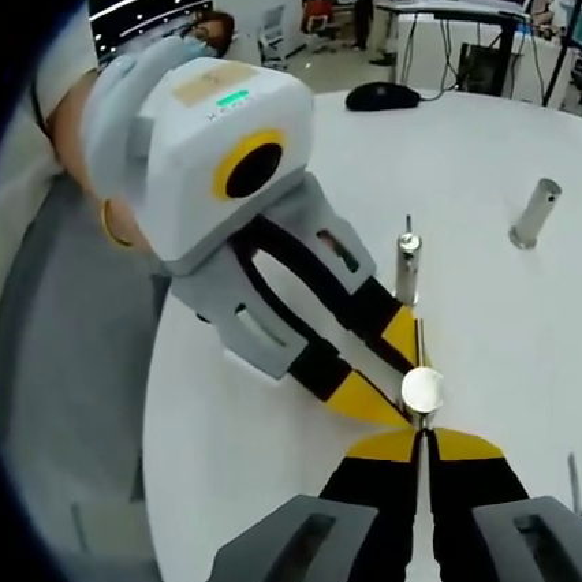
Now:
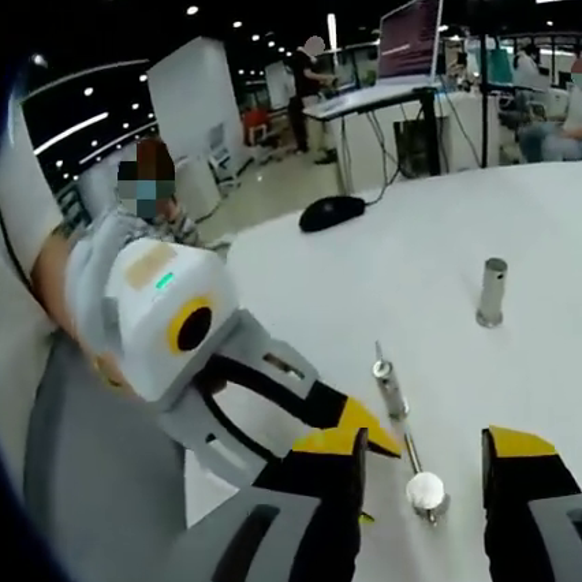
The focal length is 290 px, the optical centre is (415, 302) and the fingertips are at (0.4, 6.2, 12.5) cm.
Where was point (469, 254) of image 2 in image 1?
[516, 176]
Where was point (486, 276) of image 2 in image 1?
[535, 194]
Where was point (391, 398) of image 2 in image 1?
[409, 278]
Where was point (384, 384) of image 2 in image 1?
[406, 260]
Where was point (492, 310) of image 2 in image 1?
[527, 234]
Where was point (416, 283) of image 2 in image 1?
[456, 184]
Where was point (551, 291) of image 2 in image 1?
out of view
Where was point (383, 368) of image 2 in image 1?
[410, 241]
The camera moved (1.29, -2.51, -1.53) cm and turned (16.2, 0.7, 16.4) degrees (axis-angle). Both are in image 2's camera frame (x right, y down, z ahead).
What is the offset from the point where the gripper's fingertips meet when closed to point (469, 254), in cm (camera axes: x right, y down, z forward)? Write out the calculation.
Match in image 1: (516, 176)
Lens distortion: too large to triangulate
Estimated depth ≈ 34.4 cm
Right of the camera = (x - centre x) · depth / focal length = (469 - 415) · 34.4 / 290 = 6.4 cm
Down from the camera = (y - centre y) · depth / focal length = (254 - 302) · 34.4 / 290 = -5.7 cm
From the fingertips = (right, down, depth) - fingertips = (6.4, -5.7, 34.4) - (0.4, 6.2, 12.5) = (6.0, -11.9, 21.9) cm
Between the fingers? no
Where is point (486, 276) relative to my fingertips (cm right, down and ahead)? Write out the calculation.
Match in image 1: (535, 194)
Lens distortion: too large to triangulate
Estimated depth ≈ 23.3 cm
Right of the camera = (x - centre x) · depth / focal length = (486 - 415) · 23.3 / 290 = 5.7 cm
Down from the camera = (y - centre y) · depth / focal length = (276 - 302) · 23.3 / 290 = -2.1 cm
From the fingertips = (right, down, depth) - fingertips = (5.7, -2.1, 23.3) - (0.4, 6.2, 12.5) = (5.3, -8.3, 10.8) cm
Between the fingers? no
